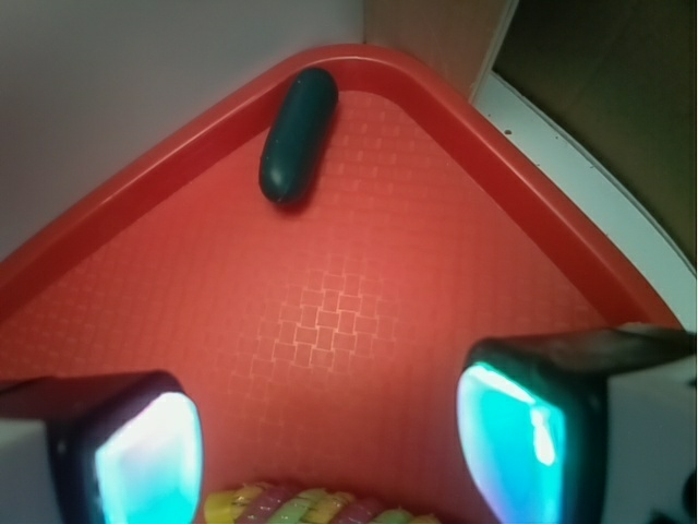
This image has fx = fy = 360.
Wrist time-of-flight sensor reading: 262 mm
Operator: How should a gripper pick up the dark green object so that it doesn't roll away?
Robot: Grip it gently across its narrow width
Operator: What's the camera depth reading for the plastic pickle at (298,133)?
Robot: 0.159 m
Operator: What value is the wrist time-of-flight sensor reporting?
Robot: 262 mm
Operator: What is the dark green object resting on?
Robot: The red tray
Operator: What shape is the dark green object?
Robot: It is a long cylinder with rounded ends.
